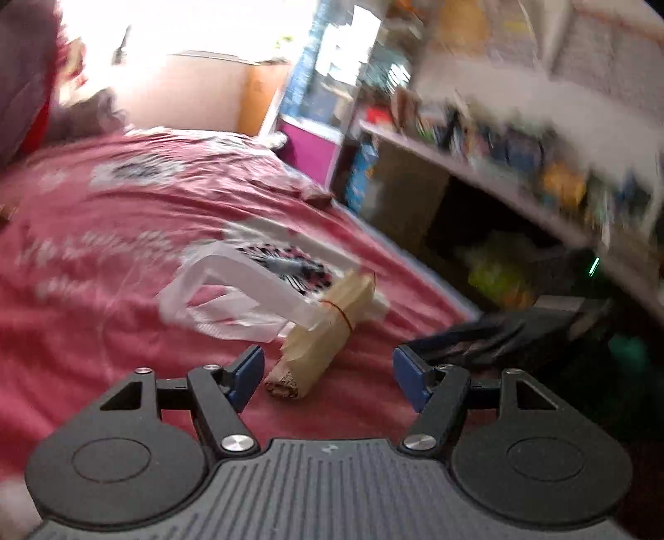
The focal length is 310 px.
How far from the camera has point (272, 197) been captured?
20.04 inches

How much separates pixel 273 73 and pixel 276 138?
42.41 inches

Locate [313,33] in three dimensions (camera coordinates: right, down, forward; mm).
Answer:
(-110, -1691, 1676)

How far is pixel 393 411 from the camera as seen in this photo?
219mm

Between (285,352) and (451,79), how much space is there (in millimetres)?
1745

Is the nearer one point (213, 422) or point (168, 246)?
point (213, 422)

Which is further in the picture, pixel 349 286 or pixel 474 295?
pixel 474 295

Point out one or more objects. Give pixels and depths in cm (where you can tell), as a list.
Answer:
- tan paper shopping bag (323,332): 22.5 cm
- pink flowered bedspread (103,257): 28.6 cm
- thin red rubber band (342,313)

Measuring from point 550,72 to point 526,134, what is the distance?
423mm

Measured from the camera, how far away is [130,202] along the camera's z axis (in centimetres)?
40.0

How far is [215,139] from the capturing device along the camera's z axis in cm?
85.0

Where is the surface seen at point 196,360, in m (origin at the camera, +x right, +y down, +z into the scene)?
(-0.103, 0.066, 0.222)

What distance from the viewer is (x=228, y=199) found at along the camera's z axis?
18.80 inches

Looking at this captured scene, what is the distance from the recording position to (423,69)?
1.48 m

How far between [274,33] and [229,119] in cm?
118.2

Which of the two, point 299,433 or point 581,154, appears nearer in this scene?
point 299,433

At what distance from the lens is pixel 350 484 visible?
46 mm

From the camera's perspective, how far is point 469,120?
1.18m
